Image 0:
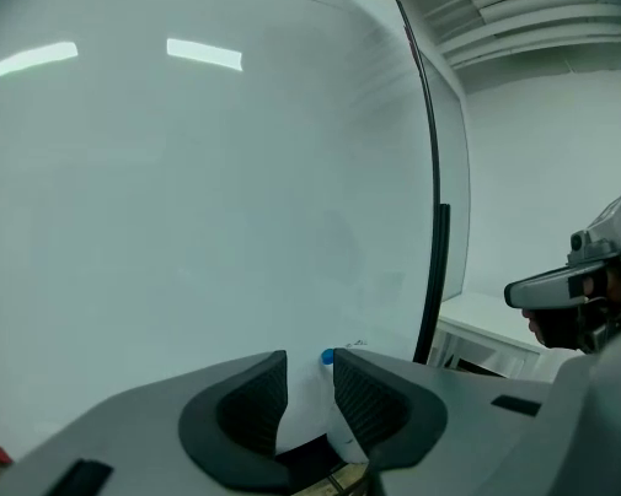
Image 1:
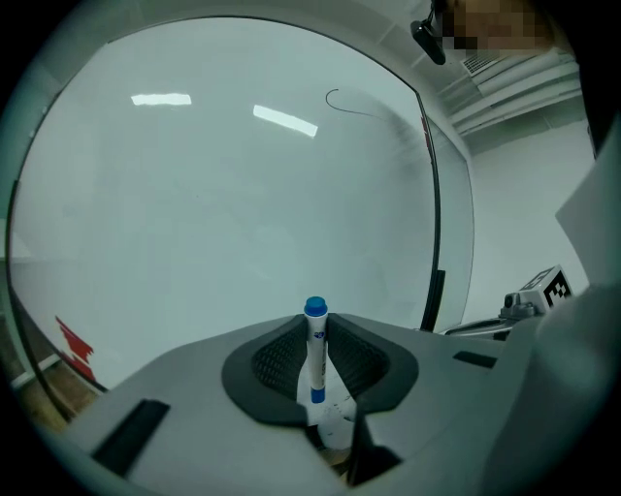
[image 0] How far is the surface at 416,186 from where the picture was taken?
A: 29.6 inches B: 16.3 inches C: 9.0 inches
C

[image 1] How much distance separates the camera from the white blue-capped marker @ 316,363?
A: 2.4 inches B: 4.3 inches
B

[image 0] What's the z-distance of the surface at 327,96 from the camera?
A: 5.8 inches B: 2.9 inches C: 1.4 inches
A

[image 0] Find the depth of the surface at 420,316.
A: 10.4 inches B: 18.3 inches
A

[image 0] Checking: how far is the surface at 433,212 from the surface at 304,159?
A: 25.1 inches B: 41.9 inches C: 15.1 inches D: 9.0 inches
D

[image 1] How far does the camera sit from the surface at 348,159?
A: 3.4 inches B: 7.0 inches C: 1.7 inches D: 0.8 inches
B

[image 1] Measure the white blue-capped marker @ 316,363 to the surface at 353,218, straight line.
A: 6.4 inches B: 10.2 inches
A

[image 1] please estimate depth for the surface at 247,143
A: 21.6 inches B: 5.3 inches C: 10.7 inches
B

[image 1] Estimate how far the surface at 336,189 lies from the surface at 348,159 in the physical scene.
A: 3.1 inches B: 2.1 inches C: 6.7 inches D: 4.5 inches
B

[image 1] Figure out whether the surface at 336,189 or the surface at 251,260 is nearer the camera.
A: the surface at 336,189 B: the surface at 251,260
B

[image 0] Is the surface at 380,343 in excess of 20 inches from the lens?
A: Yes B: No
B

